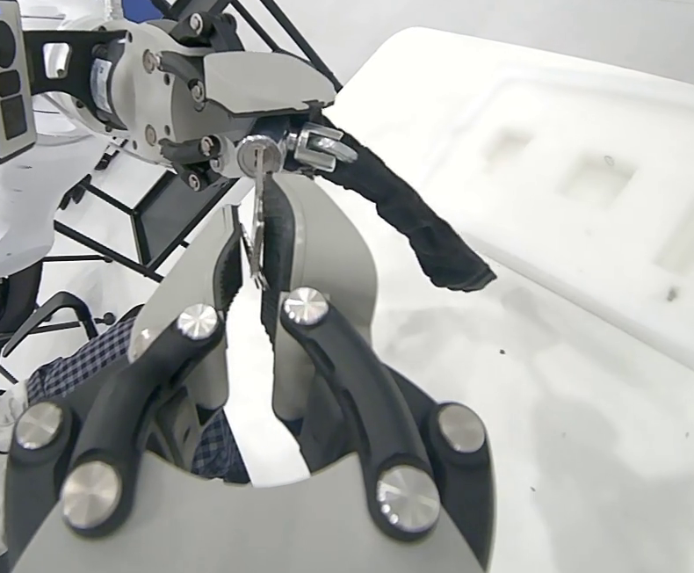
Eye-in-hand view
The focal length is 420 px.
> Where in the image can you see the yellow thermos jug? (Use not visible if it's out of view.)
not visible
> farther from camera: the surface at 513,194 than the surface at 657,365? Yes or no?
yes
> For this image, determine the depth of the surface at 278,157. Answer in a sentence.
It's about 15.8 cm away.
> Where in the image can you see the tray? (Use not visible if it's out of view.)
599,181
